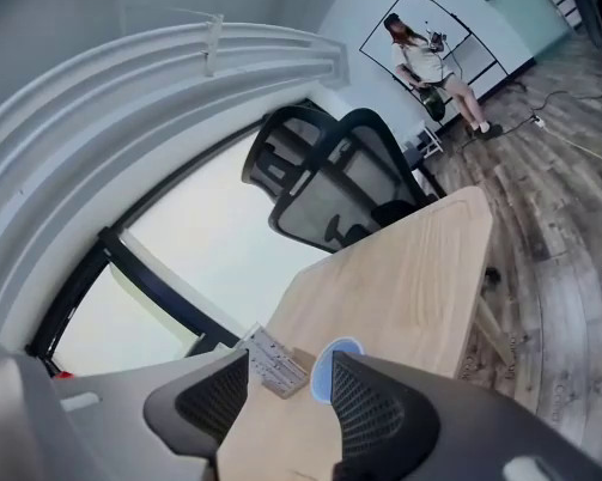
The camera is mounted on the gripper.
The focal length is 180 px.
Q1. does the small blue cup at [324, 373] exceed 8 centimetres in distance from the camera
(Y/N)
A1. Y.

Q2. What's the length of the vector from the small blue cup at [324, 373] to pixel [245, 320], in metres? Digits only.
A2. 0.961

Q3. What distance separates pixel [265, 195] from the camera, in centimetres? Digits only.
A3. 138.1

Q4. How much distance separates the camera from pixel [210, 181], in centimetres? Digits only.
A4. 122.3

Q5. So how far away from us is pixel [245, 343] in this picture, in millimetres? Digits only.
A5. 292

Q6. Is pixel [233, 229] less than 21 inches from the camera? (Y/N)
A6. N.

